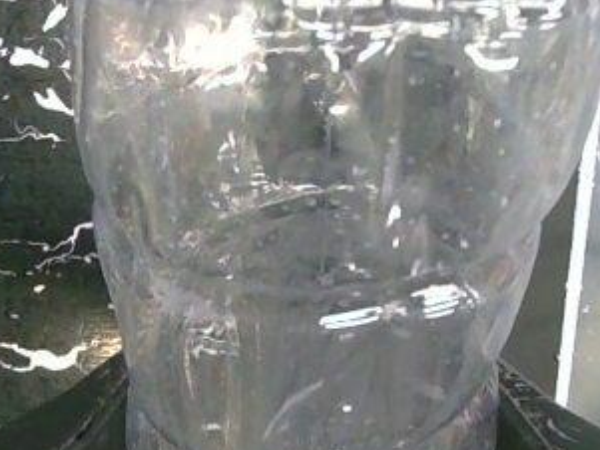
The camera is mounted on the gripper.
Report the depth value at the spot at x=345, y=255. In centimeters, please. 8.2 centimeters
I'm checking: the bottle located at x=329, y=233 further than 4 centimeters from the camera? yes
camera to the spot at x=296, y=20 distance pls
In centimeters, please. 7.8 centimeters
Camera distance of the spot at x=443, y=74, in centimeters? 8.1 centimeters
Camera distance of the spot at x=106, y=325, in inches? 13.2 inches
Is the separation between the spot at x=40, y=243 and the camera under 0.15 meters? no
